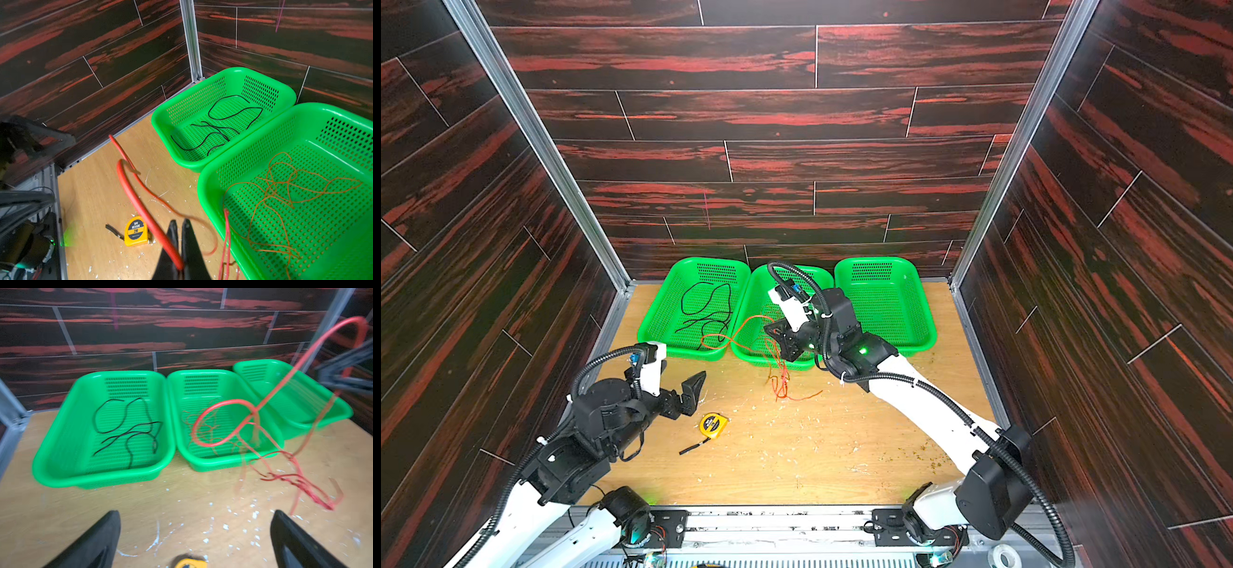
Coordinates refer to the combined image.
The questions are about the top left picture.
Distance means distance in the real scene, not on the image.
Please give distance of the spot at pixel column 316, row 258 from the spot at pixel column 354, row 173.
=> 203 mm
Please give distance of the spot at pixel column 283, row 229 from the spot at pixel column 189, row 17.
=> 718 mm
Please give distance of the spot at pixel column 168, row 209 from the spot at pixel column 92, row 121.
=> 463 mm
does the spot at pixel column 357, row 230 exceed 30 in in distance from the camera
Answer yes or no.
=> No
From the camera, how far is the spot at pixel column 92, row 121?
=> 613 mm
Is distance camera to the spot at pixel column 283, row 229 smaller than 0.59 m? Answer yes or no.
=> Yes
